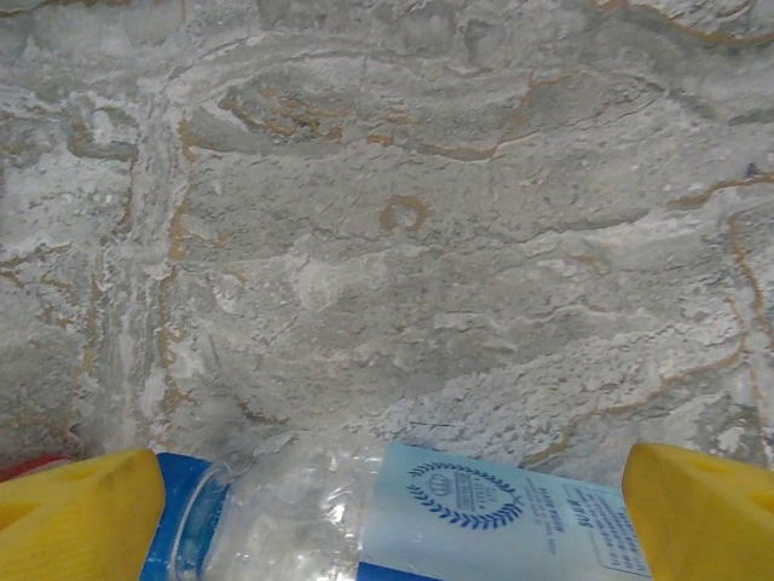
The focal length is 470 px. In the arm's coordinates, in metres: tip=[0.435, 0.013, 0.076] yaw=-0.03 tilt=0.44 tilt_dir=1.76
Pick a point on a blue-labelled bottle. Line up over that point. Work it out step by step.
Blue-labelled bottle: pixel (484, 522)
Going straight down, the gripper lands at: (411, 399)
Offset right in the picture ≈ 0.019 m
Offset up in the picture ≈ -0.018 m
Picture right, in the arm's axes = (cos(yaw), sin(yaw)) = (cos(-0.03), sin(-0.03)) = (1.000, -0.030)
Picture up, in the arm's axes = (-sin(yaw), cos(yaw)) = (0.030, 1.000)
Move = offset right · picture right + offset up · picture up = 0.019 · (1.000, -0.030) + (-0.018) · (0.030, 1.000) = (0.018, -0.019) m
Target = tip + move = (0.435, 0.013) + (0.018, -0.019) = (0.453, -0.006) m
Length of the move = √(0.018² + (-0.019)²) = 0.026 m
Lined up before the move (within 0.02 m)? 0.026 ≥ 0.02, so no
